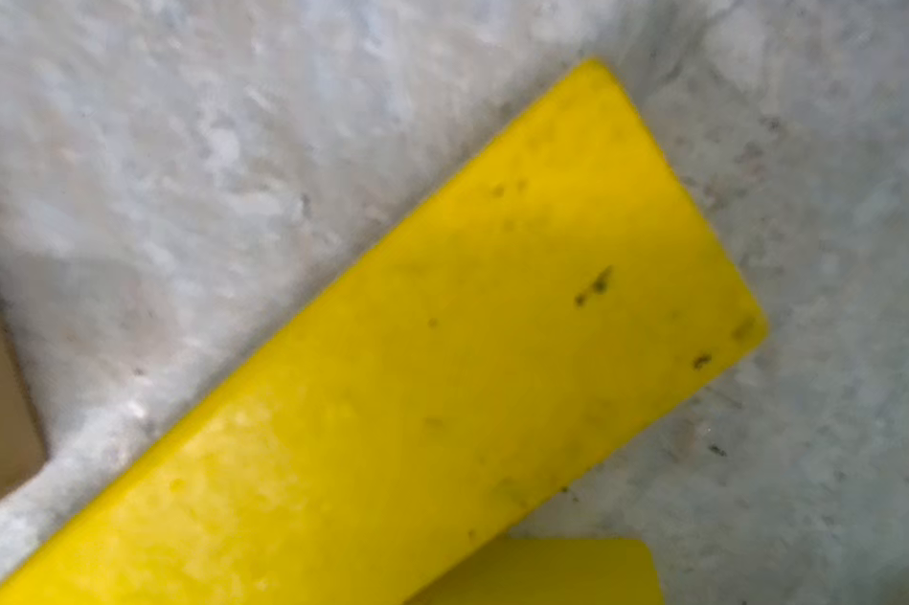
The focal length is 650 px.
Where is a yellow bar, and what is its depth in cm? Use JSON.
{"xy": [551, 304], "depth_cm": 6.3}
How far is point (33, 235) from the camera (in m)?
0.071
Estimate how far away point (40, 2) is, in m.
0.064
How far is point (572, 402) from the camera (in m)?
0.065
